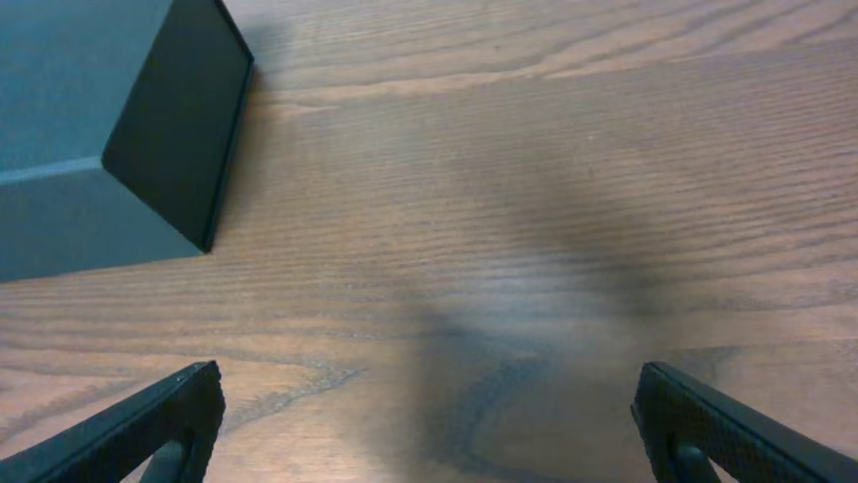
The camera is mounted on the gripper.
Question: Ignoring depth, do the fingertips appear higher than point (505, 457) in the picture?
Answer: Yes.

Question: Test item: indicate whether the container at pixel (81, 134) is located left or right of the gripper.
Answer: Confirmed: left.

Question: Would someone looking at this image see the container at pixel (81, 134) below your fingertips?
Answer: No.

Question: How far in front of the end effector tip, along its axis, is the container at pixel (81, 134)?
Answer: 5 inches ahead.

